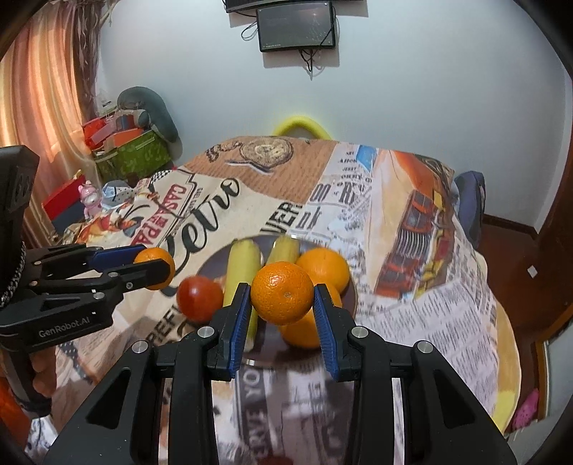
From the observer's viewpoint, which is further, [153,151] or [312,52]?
[153,151]

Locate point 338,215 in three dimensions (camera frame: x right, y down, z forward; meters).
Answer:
(0.098, -0.037, 0.361)

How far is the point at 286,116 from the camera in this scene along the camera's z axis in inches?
44.82

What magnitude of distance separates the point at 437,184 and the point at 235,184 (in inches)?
16.86

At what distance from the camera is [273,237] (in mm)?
323

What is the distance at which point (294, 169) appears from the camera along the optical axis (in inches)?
18.79

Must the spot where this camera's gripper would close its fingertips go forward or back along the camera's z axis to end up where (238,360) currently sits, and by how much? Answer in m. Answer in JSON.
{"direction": "back", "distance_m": 0.056}

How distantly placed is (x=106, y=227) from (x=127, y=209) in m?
0.06

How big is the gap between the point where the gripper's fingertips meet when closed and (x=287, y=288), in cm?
2.7

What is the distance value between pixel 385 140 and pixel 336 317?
4.158 feet

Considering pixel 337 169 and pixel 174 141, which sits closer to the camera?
pixel 337 169

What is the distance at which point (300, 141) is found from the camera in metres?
0.55

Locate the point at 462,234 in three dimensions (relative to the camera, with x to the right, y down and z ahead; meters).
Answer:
(0.348, -0.005, 0.317)

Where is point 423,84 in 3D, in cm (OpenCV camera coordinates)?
(75.0, -80.2, 76.8)

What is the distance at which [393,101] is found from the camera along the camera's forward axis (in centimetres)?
90.0

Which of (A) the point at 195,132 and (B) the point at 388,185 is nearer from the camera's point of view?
(B) the point at 388,185

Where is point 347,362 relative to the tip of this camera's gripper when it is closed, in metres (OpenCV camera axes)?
(0.022, 0.007, -0.064)

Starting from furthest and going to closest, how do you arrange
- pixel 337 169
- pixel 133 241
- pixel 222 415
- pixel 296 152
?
1. pixel 296 152
2. pixel 337 169
3. pixel 133 241
4. pixel 222 415

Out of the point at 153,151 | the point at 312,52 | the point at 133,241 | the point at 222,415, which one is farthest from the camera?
the point at 153,151

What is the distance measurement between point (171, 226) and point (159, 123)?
1.28 meters

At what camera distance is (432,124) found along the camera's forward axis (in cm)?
89.3

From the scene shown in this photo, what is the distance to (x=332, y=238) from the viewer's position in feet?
1.09

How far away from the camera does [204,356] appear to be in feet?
0.22

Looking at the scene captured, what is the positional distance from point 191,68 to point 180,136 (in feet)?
1.69

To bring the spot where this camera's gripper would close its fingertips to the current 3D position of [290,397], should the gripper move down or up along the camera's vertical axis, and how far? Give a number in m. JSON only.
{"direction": "down", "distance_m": 0.114}

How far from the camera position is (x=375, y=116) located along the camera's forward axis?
0.99 meters

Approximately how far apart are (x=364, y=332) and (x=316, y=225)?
28.6cm
